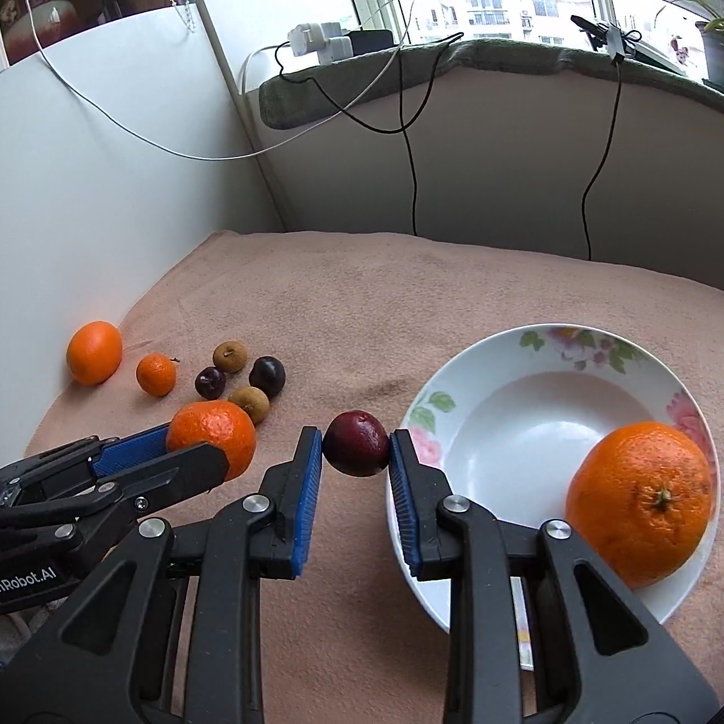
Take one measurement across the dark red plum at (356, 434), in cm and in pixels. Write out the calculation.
Physical size ~ 2.3 cm
Endpoints: (356, 410), (356, 477)
Size in pixels = 477 - 410 = 67 px
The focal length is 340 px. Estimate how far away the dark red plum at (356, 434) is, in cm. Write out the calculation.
Distance = focal length * physical size / size in pixels = 340 * 2.3 / 67 = 11.7 cm
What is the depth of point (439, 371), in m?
0.175
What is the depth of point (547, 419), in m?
0.166
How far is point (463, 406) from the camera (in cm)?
17.1
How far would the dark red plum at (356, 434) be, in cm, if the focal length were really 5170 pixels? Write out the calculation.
Distance = focal length * physical size / size in pixels = 5170 * 2.3 / 67 = 177.5 cm
